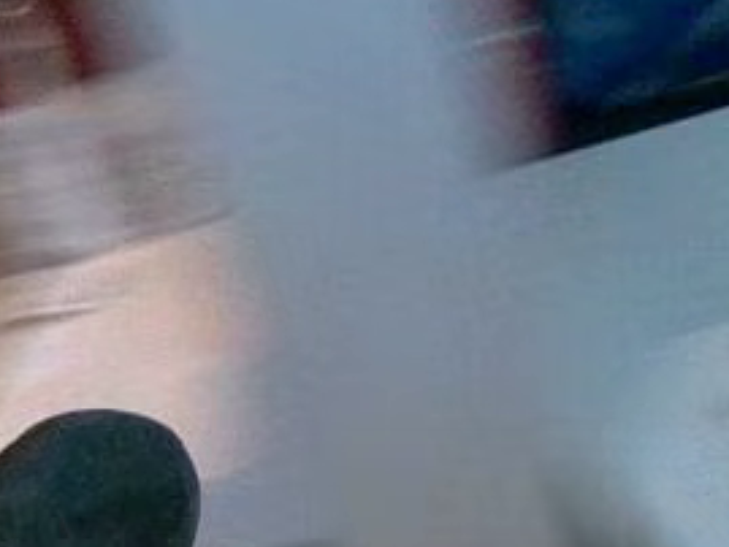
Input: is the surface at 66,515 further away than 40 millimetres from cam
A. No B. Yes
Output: B
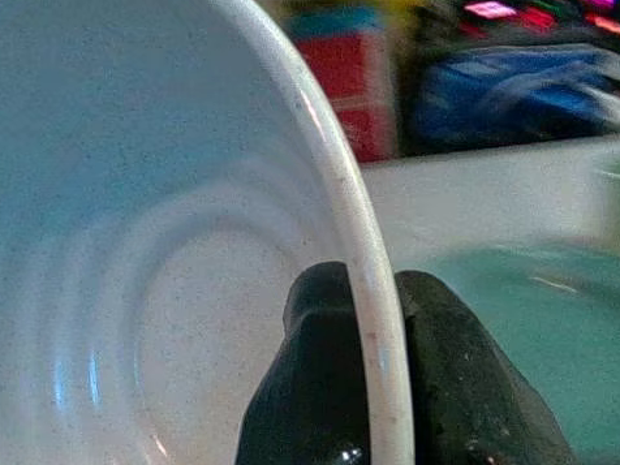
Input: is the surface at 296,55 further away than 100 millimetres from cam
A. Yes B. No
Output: B
